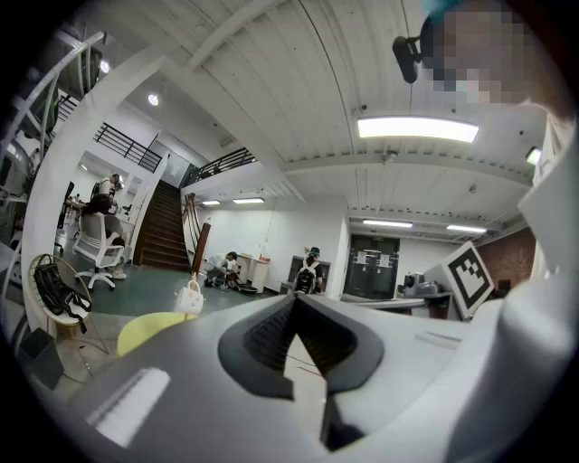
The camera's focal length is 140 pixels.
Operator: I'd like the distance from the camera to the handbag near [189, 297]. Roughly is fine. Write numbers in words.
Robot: forty-one centimetres
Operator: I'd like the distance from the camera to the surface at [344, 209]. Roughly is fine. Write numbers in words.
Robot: three hundred four centimetres
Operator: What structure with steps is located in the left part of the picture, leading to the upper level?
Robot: A dark staircase
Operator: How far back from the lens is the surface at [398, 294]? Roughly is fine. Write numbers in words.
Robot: three hundred sixty-six centimetres
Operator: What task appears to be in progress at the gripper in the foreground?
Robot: Holding a thin, pale object over a table
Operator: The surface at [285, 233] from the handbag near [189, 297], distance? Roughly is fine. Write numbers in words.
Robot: three hundred five centimetres
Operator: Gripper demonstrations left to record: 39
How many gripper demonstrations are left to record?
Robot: There are 39 demonstrations left to record.
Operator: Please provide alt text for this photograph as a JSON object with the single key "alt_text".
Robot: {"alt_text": "Wide-angle view from a gripper in a bright indoor workspace with a white ceiling, a staircase and several people in the background."}
